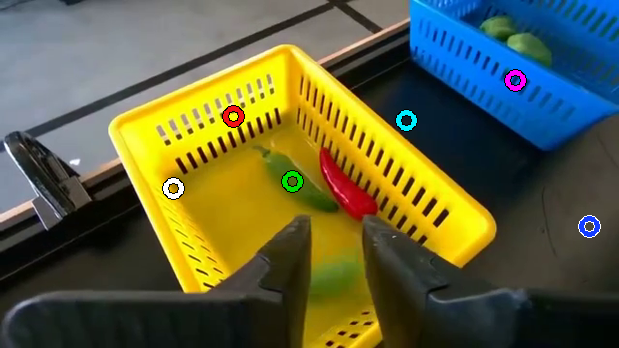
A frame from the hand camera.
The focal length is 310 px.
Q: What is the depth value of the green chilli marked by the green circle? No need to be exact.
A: The camera is separated from the green chilli marked by the green circle by 0.19 m.
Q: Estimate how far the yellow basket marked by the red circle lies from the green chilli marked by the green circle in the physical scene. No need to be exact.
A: In the real scene, the green chilli marked by the green circle and the yellow basket marked by the red circle are separated by 0.05 m, point to point.
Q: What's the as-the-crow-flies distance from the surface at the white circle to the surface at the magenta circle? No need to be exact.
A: Straight-line distance, the surface at the white circle to the surface at the magenta circle: 0.22 m.
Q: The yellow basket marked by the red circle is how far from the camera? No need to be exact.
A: The distance between the camera and the yellow basket marked by the red circle comes out to 0.20 m.
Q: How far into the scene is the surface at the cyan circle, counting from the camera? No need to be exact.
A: The surface at the cyan circle sits 0.23 m from the camera.
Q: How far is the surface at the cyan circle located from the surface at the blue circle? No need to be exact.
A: The segment joining the surface at the cyan circle and the surface at the blue circle has a length of 0.12 m.
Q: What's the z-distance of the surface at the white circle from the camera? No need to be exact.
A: The depth of the surface at the white circle is 0.20 m.
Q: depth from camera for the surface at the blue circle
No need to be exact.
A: The z-distance from the camera to the surface at the blue circle is 0.18 m.
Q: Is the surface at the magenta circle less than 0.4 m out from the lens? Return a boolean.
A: True
